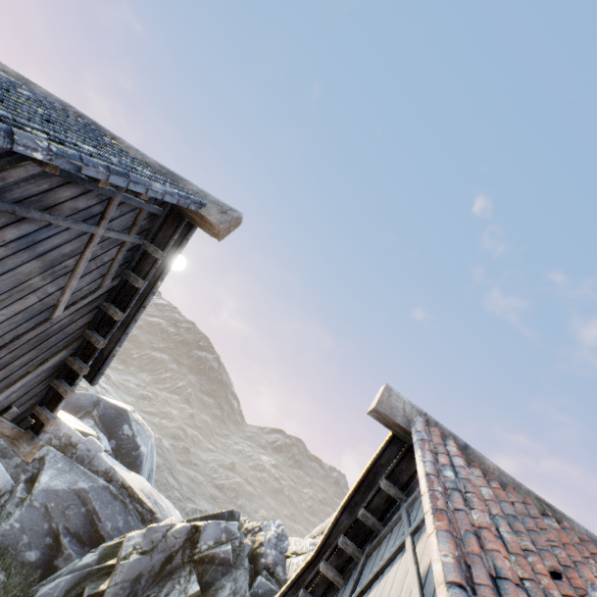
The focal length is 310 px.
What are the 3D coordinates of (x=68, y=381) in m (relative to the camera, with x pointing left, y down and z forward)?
(2.92, 1.06, 3.94)

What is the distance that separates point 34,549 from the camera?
29.9 feet

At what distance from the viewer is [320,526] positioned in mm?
11002

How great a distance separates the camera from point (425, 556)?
8.36 feet

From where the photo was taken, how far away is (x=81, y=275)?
3367 mm

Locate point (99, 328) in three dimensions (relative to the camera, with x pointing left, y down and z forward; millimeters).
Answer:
(2502, 383, 3915)

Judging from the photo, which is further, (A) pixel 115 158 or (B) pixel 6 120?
(A) pixel 115 158

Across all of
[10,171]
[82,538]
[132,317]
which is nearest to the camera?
[10,171]

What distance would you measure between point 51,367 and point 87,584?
26.0 ft

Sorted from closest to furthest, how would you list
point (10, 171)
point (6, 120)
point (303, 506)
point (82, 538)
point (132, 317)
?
point (6, 120), point (10, 171), point (132, 317), point (82, 538), point (303, 506)

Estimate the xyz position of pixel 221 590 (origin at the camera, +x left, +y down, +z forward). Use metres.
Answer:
(1.90, 7.16, 7.65)

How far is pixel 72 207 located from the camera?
285cm

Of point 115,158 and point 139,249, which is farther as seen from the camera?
point 139,249

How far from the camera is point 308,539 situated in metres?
9.96

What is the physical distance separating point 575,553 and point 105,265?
527 cm

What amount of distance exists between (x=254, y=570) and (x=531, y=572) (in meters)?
8.97

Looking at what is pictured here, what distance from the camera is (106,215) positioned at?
3.15 meters

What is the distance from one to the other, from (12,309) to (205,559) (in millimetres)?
8633

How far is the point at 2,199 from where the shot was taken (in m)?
2.36

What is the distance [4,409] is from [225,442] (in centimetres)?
8523

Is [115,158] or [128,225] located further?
[128,225]

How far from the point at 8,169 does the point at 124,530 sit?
1286 cm

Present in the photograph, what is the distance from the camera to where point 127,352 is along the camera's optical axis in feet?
258
